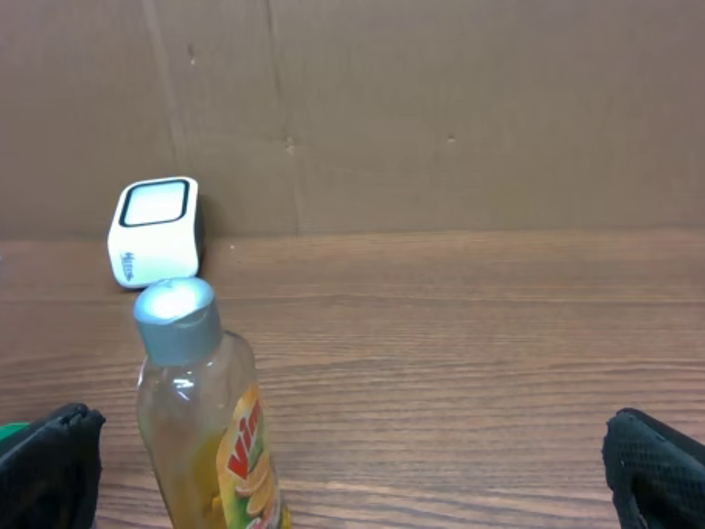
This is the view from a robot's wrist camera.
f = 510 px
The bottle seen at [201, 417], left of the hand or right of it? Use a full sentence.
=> In this image, the bottle seen at [201, 417] sits on the gripper's left.
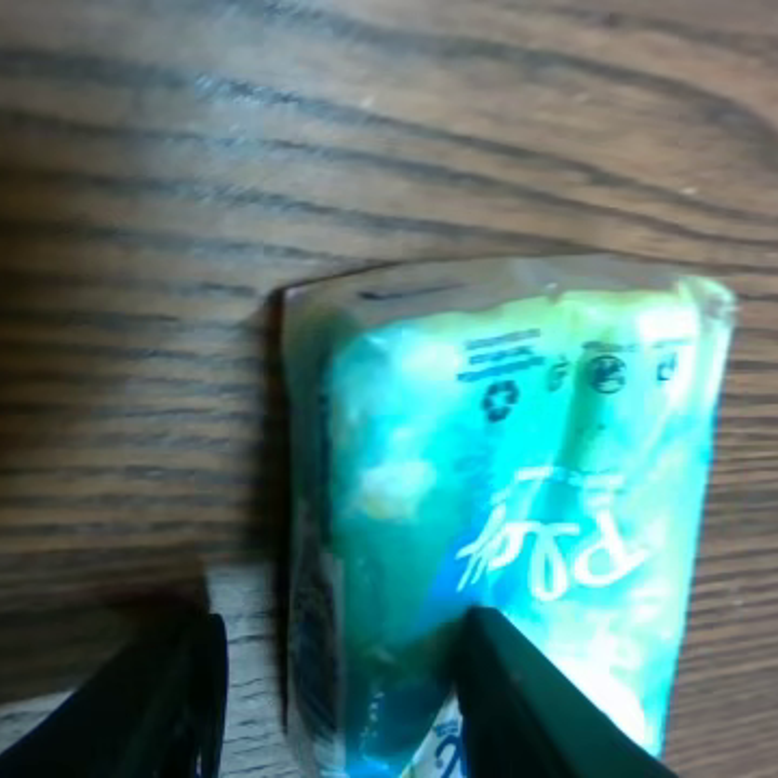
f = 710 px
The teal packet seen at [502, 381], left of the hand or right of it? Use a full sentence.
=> In this image, the teal packet seen at [502, 381] sits on the gripper's right.
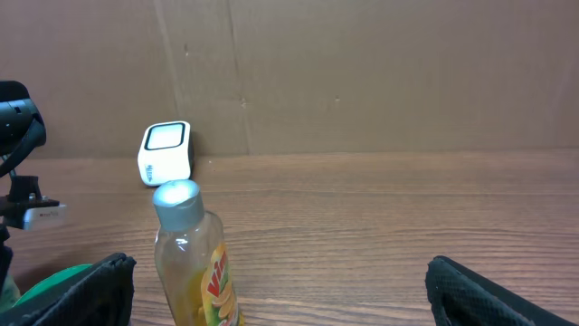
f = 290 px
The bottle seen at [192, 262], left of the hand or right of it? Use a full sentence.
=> In this image, the bottle seen at [192, 262] sits on the gripper's left.
